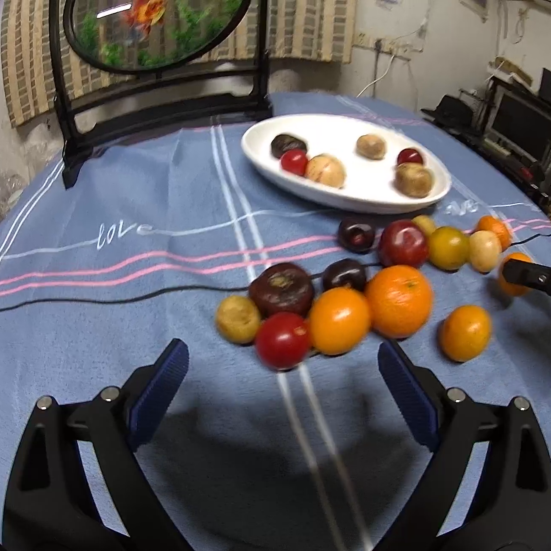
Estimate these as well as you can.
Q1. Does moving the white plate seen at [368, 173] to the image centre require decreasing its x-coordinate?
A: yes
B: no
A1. A: yes

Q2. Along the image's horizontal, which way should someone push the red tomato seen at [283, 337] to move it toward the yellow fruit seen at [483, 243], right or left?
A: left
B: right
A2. B: right

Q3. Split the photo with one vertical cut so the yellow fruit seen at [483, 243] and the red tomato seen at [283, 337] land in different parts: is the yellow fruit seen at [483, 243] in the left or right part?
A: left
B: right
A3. B: right

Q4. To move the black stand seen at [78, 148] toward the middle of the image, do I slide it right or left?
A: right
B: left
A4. A: right

